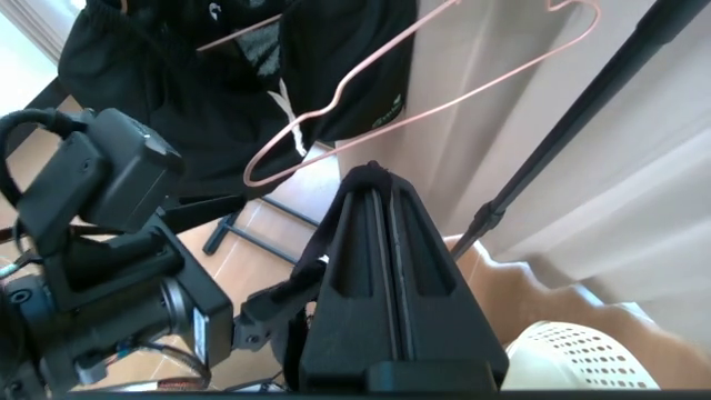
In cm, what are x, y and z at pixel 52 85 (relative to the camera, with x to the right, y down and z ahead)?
(-124.8, -47.5, 148.9)

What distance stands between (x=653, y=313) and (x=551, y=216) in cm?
54.9

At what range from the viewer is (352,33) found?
1.842 feet

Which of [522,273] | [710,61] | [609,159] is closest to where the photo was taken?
[710,61]

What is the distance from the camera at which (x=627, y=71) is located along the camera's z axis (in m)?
0.245

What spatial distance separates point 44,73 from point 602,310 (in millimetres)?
2275

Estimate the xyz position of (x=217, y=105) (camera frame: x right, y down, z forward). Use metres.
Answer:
(-0.203, -0.141, 0.540)

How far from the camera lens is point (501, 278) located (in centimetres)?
124.6

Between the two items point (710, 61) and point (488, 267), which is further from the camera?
point (488, 267)

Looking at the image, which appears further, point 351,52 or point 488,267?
point 488,267

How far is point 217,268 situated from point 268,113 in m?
0.838

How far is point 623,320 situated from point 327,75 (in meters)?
1.286

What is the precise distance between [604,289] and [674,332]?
0.892ft

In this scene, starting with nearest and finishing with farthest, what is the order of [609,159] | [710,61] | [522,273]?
[710,61] < [609,159] < [522,273]

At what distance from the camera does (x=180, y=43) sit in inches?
17.64

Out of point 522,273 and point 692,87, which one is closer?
point 692,87

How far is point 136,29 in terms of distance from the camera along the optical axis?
41.0cm

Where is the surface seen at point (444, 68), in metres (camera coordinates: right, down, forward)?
(0.173, -0.243, 0.666)

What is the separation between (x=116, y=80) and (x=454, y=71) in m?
0.535

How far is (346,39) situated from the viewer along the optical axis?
1.847ft

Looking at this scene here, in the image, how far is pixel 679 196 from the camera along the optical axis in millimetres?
689

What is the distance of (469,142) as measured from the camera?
84.7 cm

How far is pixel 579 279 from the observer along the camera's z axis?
1223 mm
